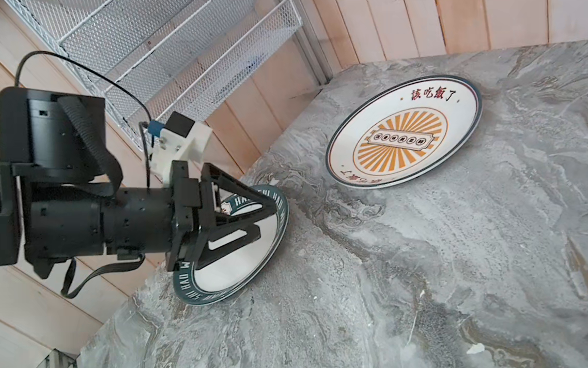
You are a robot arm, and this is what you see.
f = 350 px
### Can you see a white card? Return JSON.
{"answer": false}

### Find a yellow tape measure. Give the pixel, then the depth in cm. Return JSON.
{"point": null, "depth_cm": null}

### Quick one: depth of the point at column 294, row 98? Give it in cm. Return JSON.
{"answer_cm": 77.7}

### The point at column 296, row 79 is how far from the camera? Give it in cm. Return JSON.
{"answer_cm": 77.3}

### Could you tell me how far apart the sunburst plate seen at column 403, row 134 and the point at column 129, row 356 really are? Give it in cm. Return JSON.
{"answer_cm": 46.9}

